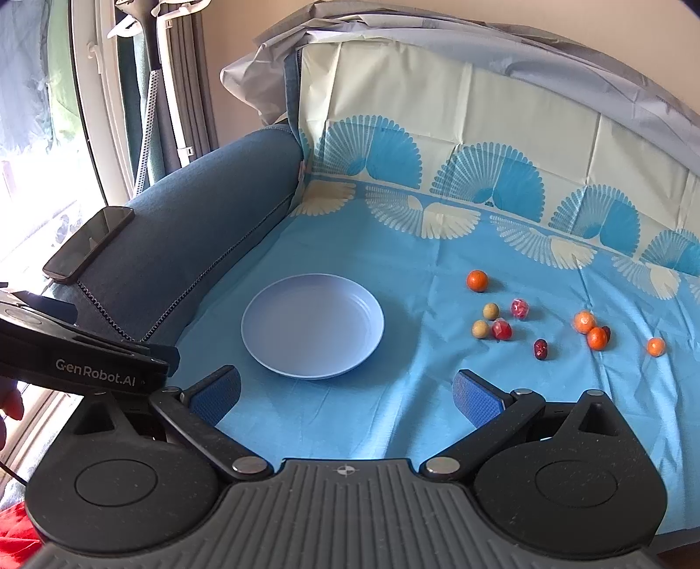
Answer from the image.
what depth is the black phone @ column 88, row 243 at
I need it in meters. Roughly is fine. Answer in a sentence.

The camera sees the black phone @ column 88, row 243 at a depth of 0.35 m.

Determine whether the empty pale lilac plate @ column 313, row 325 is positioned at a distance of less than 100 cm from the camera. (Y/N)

Y.

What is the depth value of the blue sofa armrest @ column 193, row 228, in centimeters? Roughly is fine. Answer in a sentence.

The blue sofa armrest @ column 193, row 228 appears at a camera distance of 47 cm.

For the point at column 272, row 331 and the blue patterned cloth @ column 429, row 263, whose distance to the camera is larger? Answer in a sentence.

When the point at column 272, row 331 and the blue patterned cloth @ column 429, row 263 are compared by camera distance, the farther is the blue patterned cloth @ column 429, row 263.

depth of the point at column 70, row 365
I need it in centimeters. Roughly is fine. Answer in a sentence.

The camera is separated from the point at column 70, row 365 by 10 cm.

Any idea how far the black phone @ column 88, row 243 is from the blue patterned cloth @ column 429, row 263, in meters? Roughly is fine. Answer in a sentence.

The segment joining the black phone @ column 88, row 243 and the blue patterned cloth @ column 429, row 263 has a length of 0.57 m.

